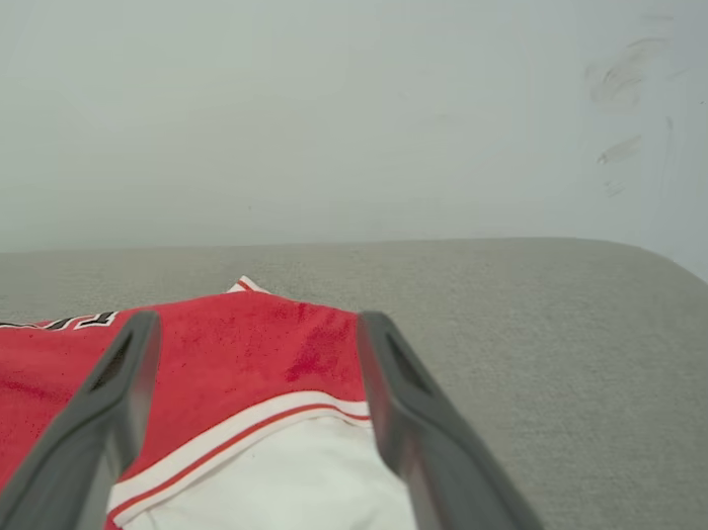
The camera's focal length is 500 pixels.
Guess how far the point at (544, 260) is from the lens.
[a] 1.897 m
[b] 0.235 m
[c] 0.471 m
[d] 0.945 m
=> [c] 0.471 m
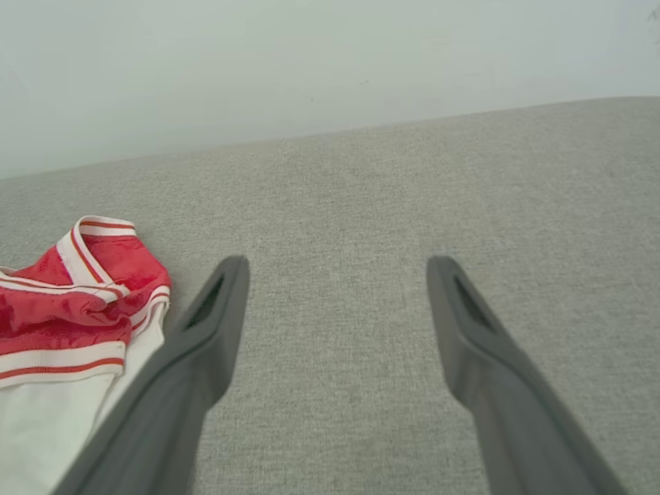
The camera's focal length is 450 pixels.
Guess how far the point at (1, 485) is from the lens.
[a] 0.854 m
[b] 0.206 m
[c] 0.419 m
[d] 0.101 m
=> [b] 0.206 m
